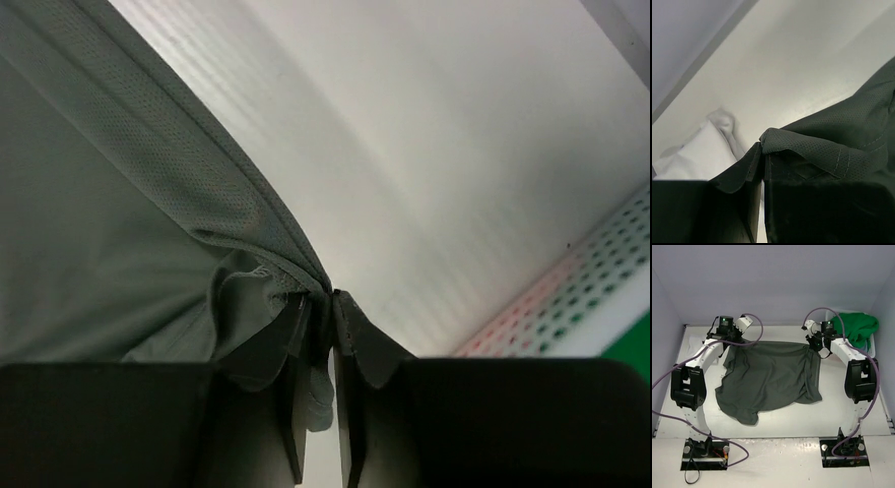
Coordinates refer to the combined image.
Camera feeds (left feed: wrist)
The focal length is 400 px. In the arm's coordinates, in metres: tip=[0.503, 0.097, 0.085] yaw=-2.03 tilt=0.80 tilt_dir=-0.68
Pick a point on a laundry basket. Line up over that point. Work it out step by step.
Laundry basket: pixel (599, 276)
Going straight down, the gripper lands at: (321, 298)
Gap right in the picture: about 0.126 m
Gap up in the picture: about 0.002 m
Picture right, in the arm's axes = (cos(yaw), sin(yaw)) = (cos(-2.03), sin(-2.03)) = (-0.443, -0.896)
Picture up, in the arm's axes = (-sin(yaw), cos(yaw)) = (0.896, -0.443)
Move = gap right * picture right + gap up * picture up = 0.126 * (-0.443, -0.896) + 0.002 * (0.896, -0.443) = (-0.054, -0.114) m
Target = tip + move = (0.503, 0.097) + (-0.054, -0.114) = (0.449, -0.017) m
Distance to move = sqrt((-0.054)^2 + (-0.114)^2) = 0.126 m
Lined up before the move (within 0.02 m)? 0.126 >= 0.02, so no
